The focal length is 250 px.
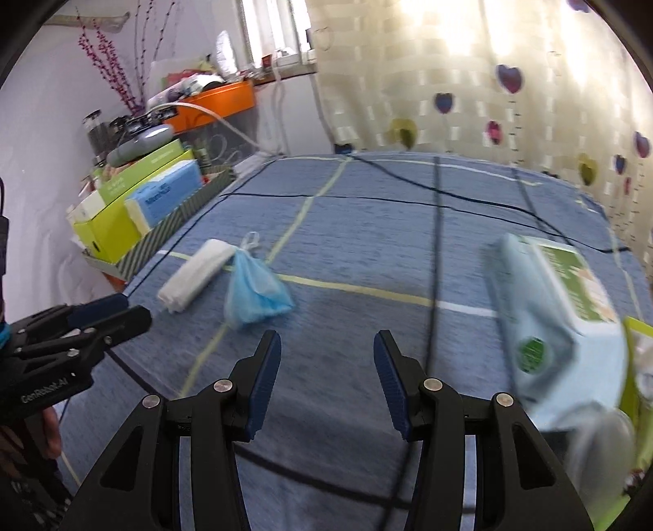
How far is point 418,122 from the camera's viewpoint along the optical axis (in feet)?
1.322

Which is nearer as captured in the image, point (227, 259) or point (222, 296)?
point (222, 296)

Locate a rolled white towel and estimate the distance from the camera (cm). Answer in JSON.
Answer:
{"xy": [196, 275], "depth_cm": 23.3}

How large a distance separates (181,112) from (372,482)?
2.079ft

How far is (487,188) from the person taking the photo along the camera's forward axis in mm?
326

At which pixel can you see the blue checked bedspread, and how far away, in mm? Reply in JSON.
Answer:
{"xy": [367, 229], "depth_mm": 279}

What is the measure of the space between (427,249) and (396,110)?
0.335 m

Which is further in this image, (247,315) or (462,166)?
(462,166)

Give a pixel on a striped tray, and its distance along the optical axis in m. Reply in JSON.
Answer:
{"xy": [180, 217], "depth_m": 0.370}

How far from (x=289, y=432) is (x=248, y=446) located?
30mm

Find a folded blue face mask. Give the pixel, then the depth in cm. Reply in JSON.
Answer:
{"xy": [255, 288], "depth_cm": 19.8}

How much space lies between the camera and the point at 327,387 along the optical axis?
0.522 feet

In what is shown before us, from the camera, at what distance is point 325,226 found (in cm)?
29.3

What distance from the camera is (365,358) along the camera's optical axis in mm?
171

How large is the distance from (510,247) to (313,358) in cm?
17.9

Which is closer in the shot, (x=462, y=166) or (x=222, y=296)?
(x=222, y=296)

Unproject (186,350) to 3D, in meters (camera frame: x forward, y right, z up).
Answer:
(0.191, -0.122, -0.068)

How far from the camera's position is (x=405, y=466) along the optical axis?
112 millimetres

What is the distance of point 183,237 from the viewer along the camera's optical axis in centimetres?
32.1

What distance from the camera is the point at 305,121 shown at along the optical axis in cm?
54.4

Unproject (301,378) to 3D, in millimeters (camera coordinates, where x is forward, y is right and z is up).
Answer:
(166, -16, -74)

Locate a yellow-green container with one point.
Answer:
(637, 376)
